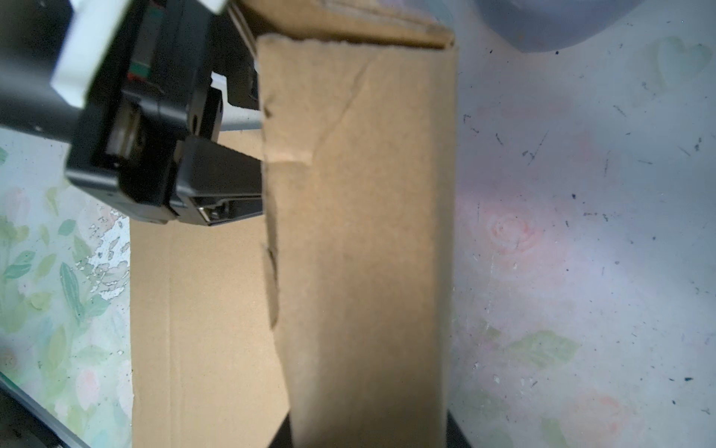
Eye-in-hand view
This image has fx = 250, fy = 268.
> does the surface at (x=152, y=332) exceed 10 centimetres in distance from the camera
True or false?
true
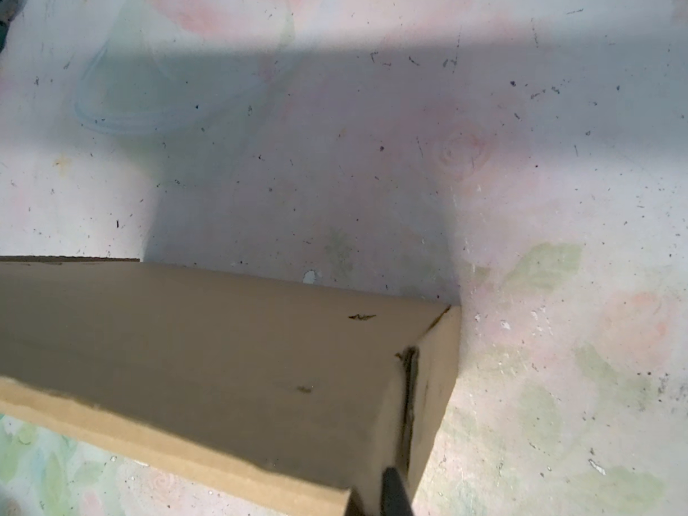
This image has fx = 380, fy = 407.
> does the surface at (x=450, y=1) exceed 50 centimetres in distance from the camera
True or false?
false
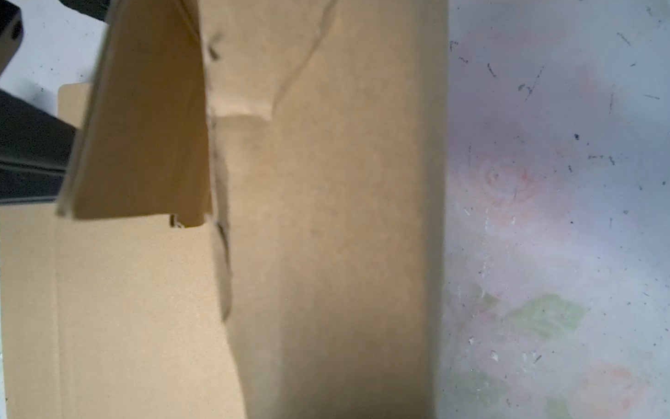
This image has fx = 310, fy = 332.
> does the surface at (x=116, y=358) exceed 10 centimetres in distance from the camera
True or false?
true
